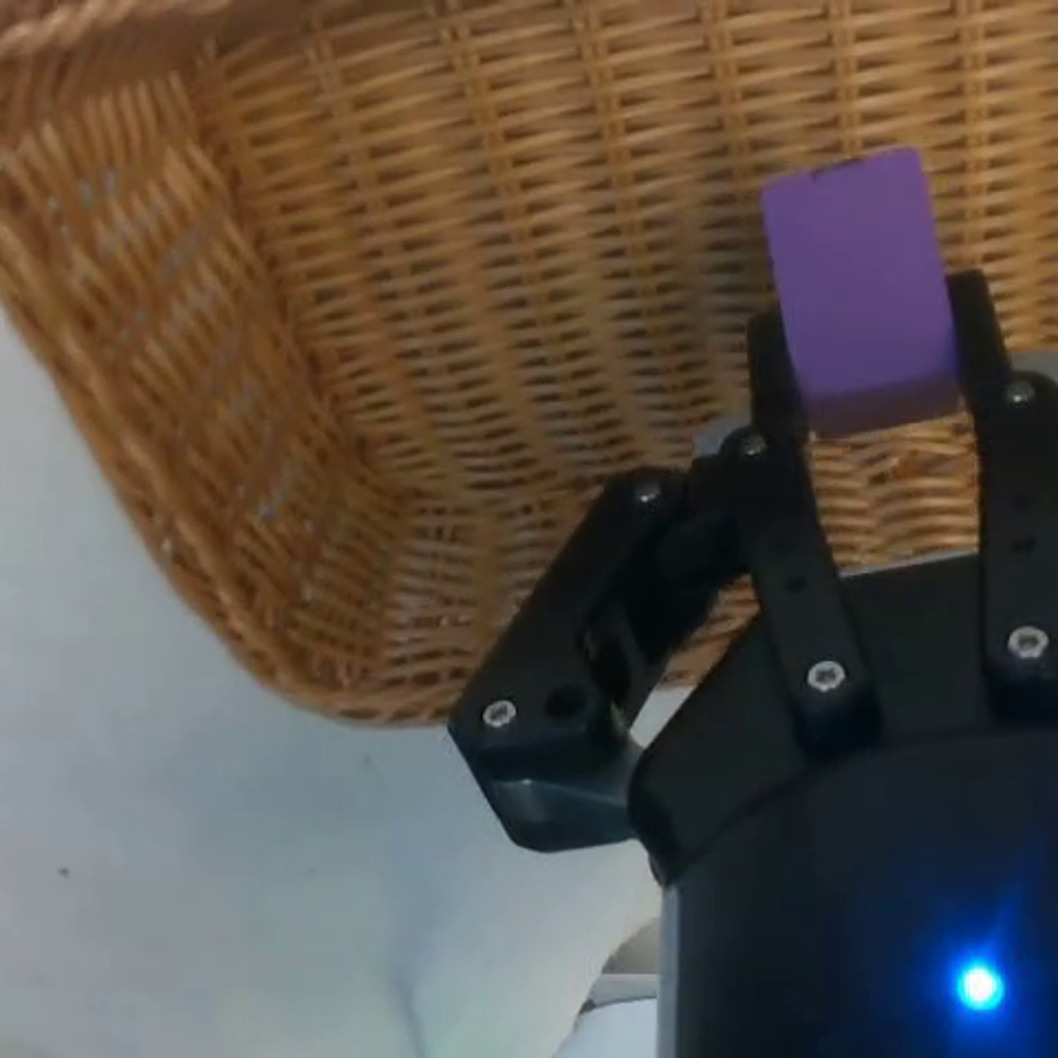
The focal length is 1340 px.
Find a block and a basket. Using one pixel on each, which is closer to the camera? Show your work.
Block: pixel (856, 289), depth ≈ 20.6 cm
Basket: pixel (411, 311), depth ≈ 31.9 cm
Compare the depths: 20.6 < 31.9
Closer: block
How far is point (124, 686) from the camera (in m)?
0.421
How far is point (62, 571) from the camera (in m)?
0.391
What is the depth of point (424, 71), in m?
0.285
